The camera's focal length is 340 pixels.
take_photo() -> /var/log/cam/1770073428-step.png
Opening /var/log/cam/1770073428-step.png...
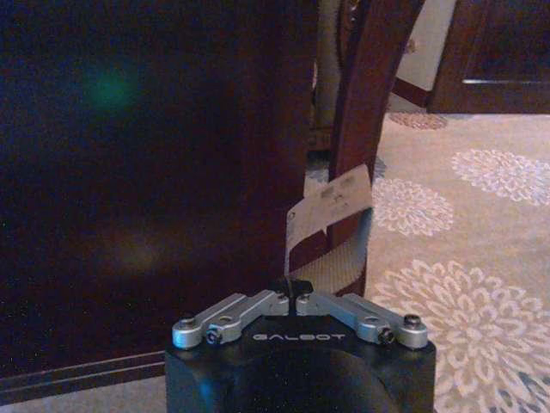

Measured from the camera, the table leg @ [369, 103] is 472 mm away.
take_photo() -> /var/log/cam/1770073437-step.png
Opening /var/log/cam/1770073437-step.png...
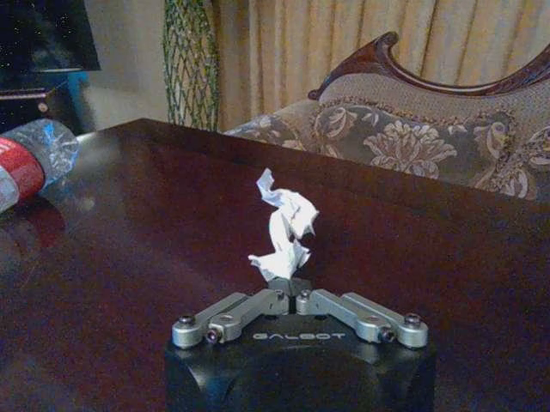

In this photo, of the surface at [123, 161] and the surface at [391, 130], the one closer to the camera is the surface at [123, 161].
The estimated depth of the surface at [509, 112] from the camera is 1113 mm.
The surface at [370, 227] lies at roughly 287 mm from the camera.
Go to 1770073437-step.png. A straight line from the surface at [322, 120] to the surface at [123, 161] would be 1050 mm long.
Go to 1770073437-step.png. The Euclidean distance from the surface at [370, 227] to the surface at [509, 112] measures 1143 mm.
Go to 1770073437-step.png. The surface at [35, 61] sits 1821 mm from the camera.
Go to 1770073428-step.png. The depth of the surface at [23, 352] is 592 mm.
